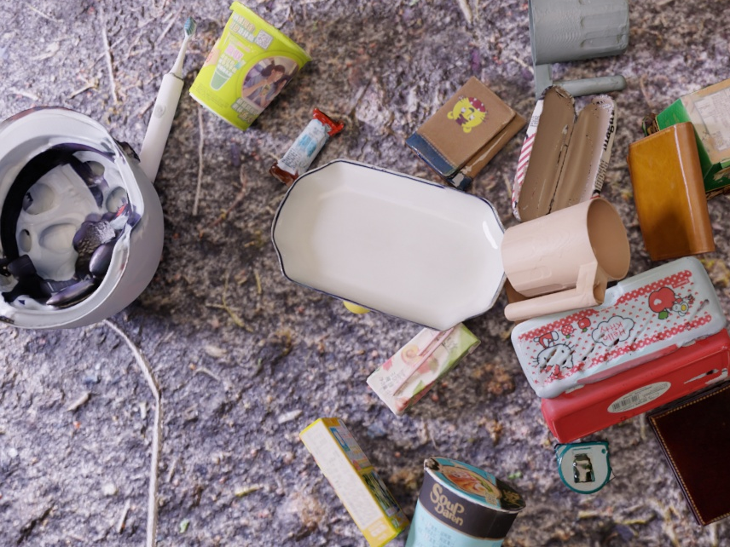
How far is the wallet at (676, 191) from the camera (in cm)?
81.3
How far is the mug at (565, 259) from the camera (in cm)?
78.5
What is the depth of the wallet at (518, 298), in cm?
85.5
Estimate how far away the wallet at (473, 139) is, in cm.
90.5
